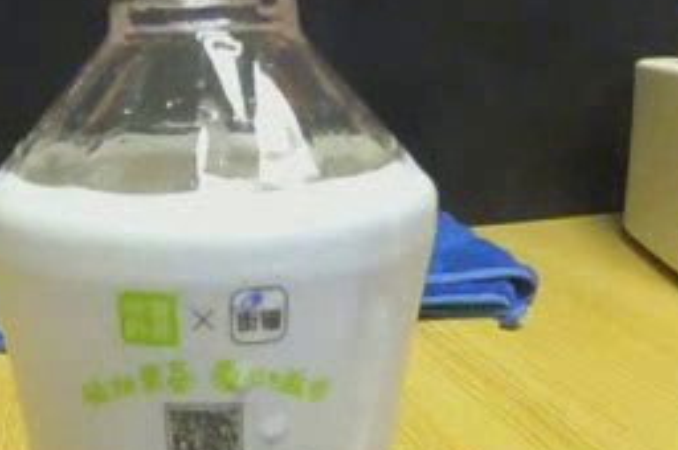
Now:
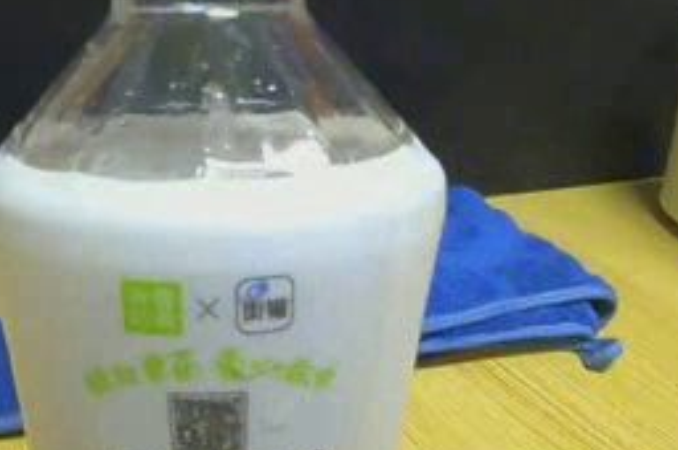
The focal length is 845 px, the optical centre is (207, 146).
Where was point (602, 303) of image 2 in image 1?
[521, 282]
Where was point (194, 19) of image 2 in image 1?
moved
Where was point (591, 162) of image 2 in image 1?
[563, 198]
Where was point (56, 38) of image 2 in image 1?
hidden
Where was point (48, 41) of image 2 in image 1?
hidden
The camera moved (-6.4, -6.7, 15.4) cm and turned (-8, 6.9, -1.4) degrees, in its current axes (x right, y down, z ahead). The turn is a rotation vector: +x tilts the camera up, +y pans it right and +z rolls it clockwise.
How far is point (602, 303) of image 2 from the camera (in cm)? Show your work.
In image 1: (521, 282)
Lens distortion: too large to triangulate
Depth by eye ≈ 39.5 cm
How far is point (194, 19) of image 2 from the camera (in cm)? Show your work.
In image 1: it moved, so can't triangulate
Depth by eye ≈ 10.0 cm
